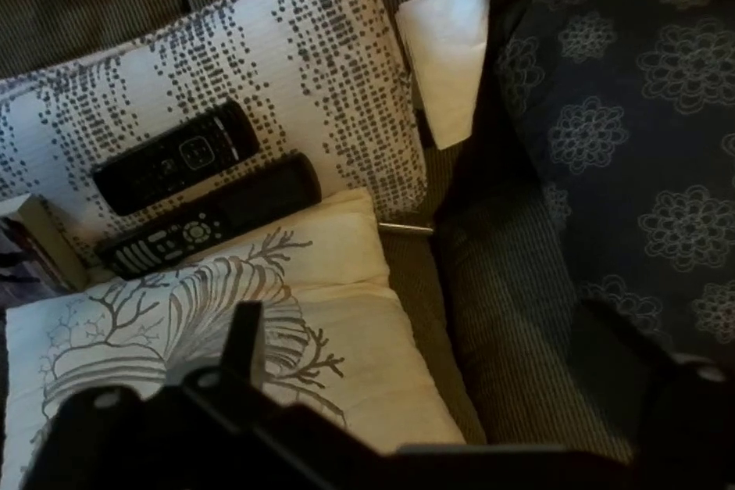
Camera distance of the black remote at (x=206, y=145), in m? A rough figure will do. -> 0.52 m
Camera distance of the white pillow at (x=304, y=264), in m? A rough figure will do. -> 0.56 m
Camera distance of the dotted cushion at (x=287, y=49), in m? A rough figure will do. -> 0.52 m
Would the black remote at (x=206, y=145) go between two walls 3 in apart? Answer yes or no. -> yes
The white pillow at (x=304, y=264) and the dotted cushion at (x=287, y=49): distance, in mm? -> 201 mm
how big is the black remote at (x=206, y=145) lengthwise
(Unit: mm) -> 157 mm
